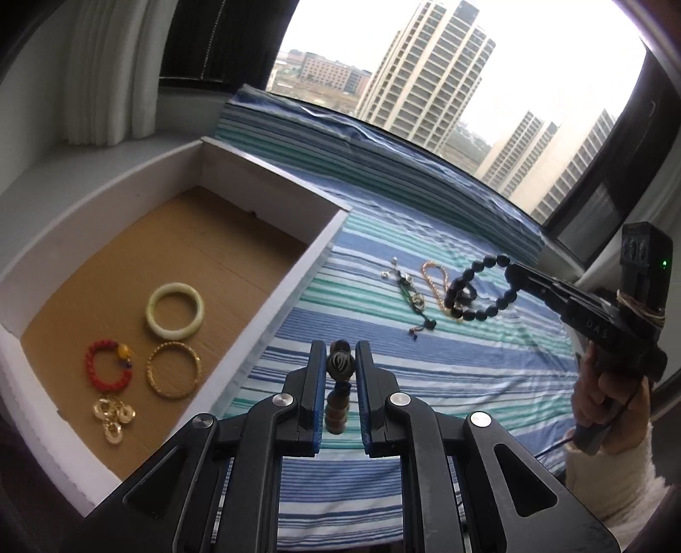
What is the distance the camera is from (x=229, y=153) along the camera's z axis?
385mm

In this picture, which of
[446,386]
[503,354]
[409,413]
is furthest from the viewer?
[503,354]

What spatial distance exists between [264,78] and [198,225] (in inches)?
21.26

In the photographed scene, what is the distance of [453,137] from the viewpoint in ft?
2.468

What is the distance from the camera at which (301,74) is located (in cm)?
60.4

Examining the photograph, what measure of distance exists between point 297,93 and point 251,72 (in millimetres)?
164

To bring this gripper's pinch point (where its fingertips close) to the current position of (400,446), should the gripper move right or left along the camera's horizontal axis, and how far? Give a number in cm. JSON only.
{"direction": "right", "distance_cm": 1.9}

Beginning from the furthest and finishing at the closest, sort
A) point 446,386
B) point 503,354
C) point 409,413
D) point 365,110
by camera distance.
point 365,110
point 503,354
point 446,386
point 409,413

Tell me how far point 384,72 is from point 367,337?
2.489 feet

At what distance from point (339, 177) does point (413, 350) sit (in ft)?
1.581

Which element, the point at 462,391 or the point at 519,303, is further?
the point at 519,303

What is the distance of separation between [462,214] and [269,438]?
0.836 meters

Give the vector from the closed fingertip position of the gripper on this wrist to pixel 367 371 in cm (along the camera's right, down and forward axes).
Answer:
(1.2, 0.0, -3.2)

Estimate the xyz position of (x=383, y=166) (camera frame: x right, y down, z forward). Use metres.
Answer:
(0.123, -0.311, 0.653)

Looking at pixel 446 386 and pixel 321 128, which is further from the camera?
pixel 321 128

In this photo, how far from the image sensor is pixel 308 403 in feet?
0.259

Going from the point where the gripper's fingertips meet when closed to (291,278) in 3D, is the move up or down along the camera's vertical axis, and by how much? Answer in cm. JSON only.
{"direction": "up", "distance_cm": 3.8}

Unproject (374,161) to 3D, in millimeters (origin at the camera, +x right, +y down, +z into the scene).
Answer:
(98, -320, 644)

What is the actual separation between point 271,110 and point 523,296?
35.72 inches

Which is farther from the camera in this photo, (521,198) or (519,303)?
(521,198)

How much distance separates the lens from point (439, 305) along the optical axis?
1.605 feet

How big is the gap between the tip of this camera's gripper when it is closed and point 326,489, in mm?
216

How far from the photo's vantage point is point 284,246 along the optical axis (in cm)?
43.0

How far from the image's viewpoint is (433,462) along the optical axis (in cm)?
5.3

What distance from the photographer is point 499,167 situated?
818 millimetres

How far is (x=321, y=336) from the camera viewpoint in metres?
0.353

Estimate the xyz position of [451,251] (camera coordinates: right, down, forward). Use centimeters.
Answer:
(29.9, -7.8, 64.2)
